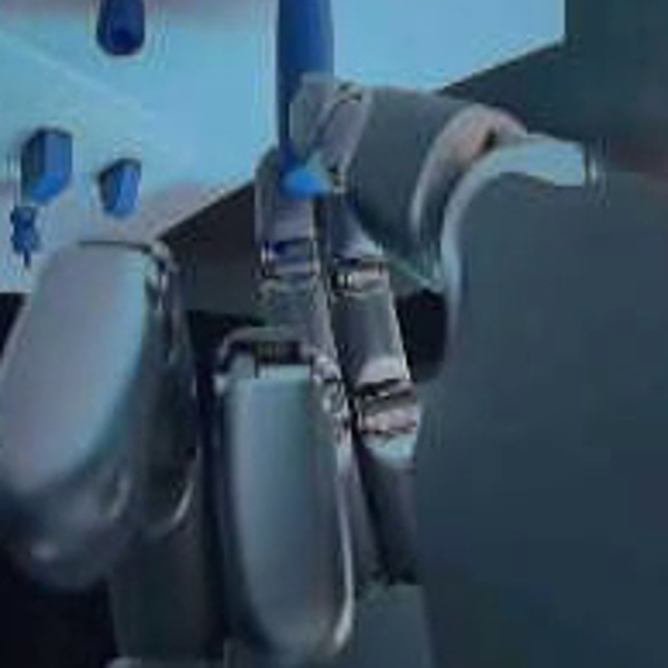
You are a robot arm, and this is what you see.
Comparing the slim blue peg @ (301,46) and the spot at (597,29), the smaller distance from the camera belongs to the slim blue peg @ (301,46).
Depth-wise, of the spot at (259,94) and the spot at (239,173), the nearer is the spot at (259,94).
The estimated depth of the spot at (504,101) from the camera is 23 centimetres.
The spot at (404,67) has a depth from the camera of 19 centimetres.
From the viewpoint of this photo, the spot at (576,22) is 18 centimetres away.
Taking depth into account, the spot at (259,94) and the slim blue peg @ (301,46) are 7 centimetres apart.
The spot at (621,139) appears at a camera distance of 30 centimetres.
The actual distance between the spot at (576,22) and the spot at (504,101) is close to 6 centimetres.
